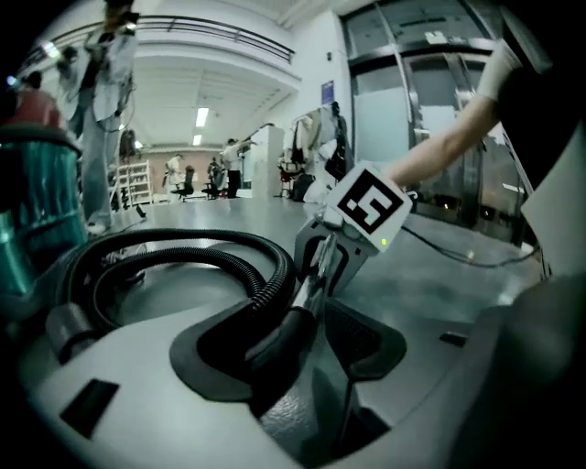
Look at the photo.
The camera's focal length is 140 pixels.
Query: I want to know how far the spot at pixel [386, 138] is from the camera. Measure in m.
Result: It's roughly 1.668 metres from the lens.
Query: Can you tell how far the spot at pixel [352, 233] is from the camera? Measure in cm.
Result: The spot at pixel [352, 233] sits about 18.1 centimetres away.
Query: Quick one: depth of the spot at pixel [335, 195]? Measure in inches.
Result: About 6.2 inches from the camera.
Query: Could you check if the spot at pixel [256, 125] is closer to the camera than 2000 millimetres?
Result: No.
